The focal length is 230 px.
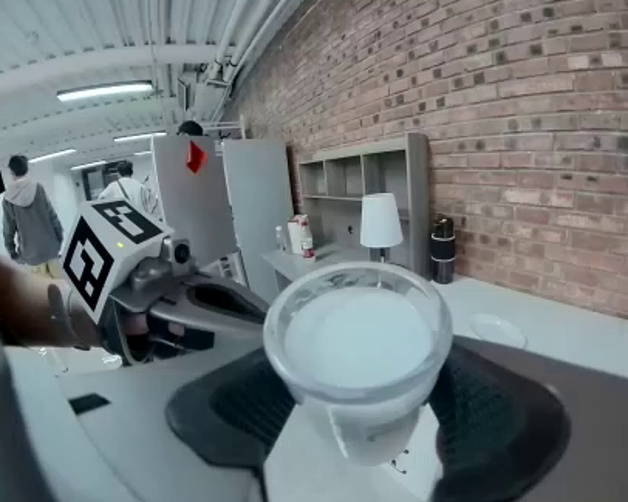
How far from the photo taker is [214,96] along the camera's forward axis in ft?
10.201

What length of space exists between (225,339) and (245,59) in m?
2.810

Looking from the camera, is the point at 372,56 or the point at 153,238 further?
the point at 372,56

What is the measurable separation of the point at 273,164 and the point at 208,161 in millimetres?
497

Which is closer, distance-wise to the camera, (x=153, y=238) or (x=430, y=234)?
(x=153, y=238)

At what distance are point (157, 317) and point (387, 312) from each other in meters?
0.175

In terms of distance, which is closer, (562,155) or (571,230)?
(562,155)

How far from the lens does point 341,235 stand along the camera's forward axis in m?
1.495

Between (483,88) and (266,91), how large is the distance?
6.934ft

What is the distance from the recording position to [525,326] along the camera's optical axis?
1.643 feet

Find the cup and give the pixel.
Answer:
[356,348]

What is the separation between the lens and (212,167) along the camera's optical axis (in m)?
1.531

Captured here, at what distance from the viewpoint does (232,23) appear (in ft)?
4.507

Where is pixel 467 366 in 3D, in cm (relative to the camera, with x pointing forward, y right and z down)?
(6.5, 5.0, 4.1)

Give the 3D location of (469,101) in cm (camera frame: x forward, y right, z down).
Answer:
(59.4, 52.5, -52.1)

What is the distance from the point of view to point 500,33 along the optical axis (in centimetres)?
40.0

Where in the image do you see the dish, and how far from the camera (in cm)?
(494, 328), 53.5 cm

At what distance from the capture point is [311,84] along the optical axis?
1.369 meters

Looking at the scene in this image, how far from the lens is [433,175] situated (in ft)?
2.709
